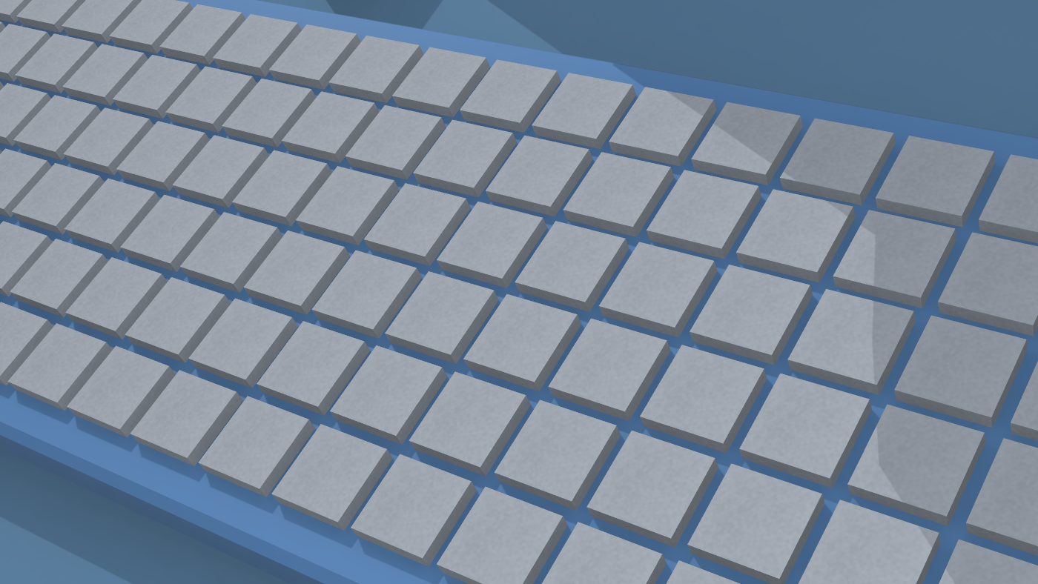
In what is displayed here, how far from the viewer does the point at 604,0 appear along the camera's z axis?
0.353 meters

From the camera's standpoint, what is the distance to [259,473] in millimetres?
265

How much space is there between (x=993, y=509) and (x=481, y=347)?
0.315 ft

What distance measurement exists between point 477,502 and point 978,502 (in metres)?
0.082

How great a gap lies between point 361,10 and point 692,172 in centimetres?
13.6

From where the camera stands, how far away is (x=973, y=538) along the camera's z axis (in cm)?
21.8

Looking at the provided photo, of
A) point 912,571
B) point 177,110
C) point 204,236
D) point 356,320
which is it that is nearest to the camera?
point 912,571

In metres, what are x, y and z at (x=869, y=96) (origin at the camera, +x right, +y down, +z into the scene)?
(0.074, -0.041, 0.306)

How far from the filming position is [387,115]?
0.319m

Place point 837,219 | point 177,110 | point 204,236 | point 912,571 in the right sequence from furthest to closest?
point 177,110, point 204,236, point 837,219, point 912,571

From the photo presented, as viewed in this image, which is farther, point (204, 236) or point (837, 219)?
point (204, 236)

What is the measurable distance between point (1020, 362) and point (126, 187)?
0.200 meters

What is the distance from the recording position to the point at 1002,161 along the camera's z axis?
0.262 metres

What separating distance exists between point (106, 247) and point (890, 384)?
17.7cm

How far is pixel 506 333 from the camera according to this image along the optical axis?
0.268 m

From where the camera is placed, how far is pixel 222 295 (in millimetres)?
298

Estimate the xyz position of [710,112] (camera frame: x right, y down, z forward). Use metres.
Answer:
(0.039, -0.036, 0.291)

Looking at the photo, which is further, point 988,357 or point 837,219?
point 837,219

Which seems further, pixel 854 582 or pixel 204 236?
pixel 204 236

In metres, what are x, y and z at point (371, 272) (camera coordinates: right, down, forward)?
(-0.030, -0.004, 0.289)

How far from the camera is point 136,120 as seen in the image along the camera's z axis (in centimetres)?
34.6

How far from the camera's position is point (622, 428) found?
25.1cm

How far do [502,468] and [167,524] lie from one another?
75mm
